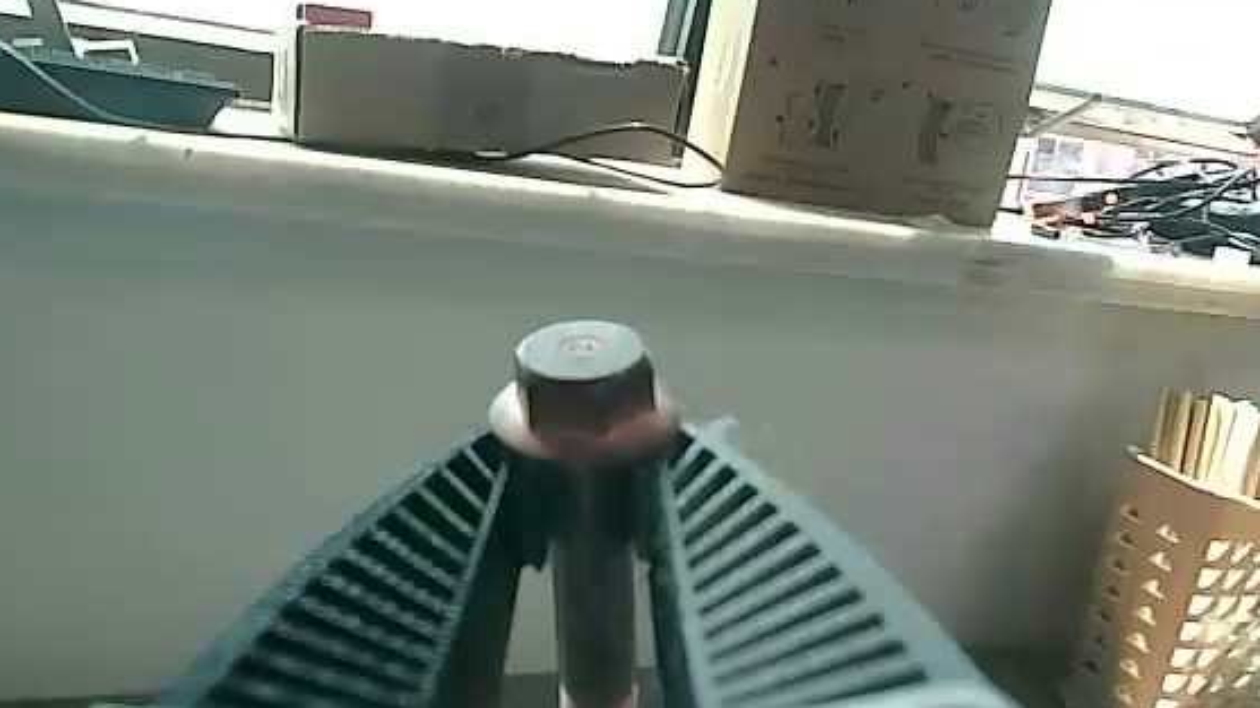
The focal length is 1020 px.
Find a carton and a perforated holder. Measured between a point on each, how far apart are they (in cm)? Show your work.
Carton: at (878, 5), depth ≈ 57.7 cm
Perforated holder: at (1195, 562), depth ≈ 53.3 cm
Offset across the image ≈ 33.8 cm
Depth offset = 57.7 - 53.3 = 4.4 cm
Straight-line distance = √(offset across the image² + depth offset²) = √(33.8² + 4.4²) = 34.1 cm
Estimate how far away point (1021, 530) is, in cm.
63.9
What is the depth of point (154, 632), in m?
0.460
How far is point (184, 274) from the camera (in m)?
0.438
